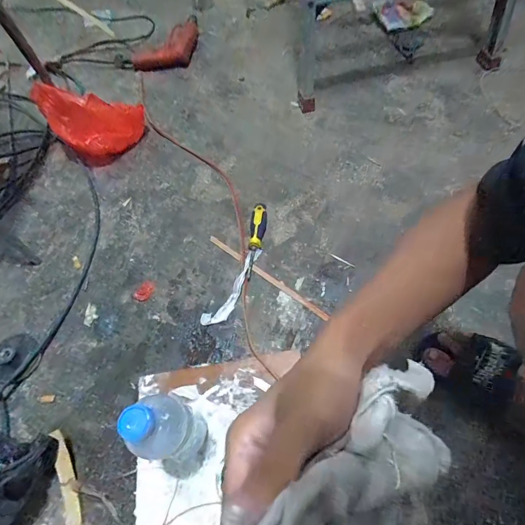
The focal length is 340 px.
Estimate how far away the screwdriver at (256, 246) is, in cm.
69.1
